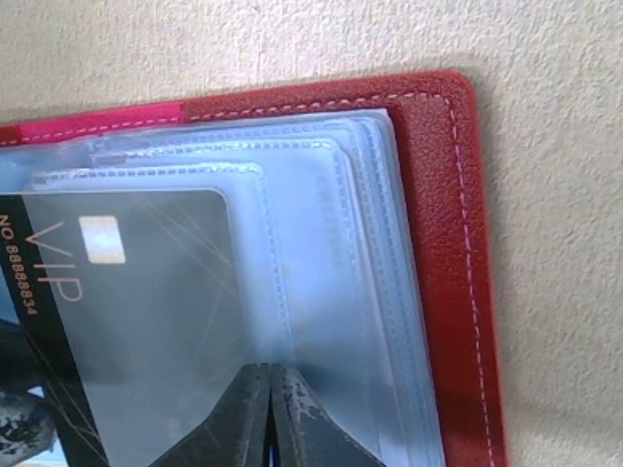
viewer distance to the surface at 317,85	13 cm
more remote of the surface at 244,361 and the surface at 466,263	The surface at 244,361
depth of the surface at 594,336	13 cm
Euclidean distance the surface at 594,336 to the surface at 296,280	6 cm
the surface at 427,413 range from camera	14 cm
